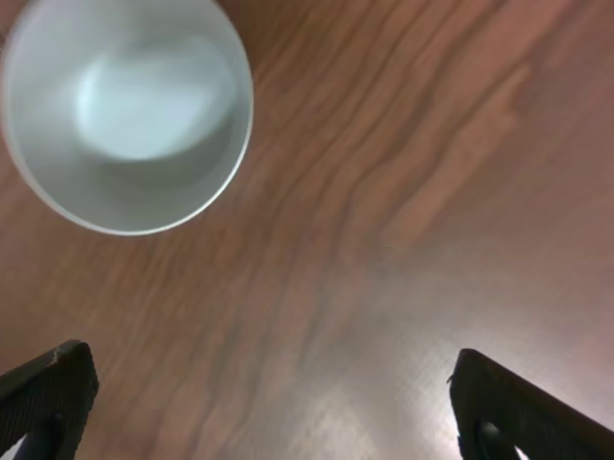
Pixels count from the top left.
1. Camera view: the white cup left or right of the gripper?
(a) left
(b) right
(a) left
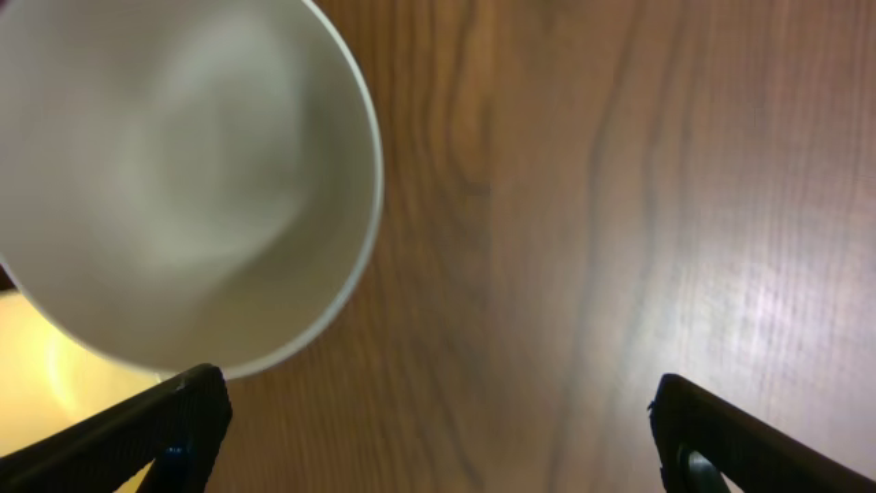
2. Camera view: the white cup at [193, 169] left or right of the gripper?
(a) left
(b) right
(a) left
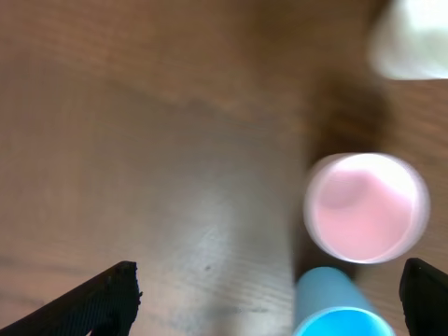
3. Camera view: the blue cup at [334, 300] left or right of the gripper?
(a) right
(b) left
(a) right
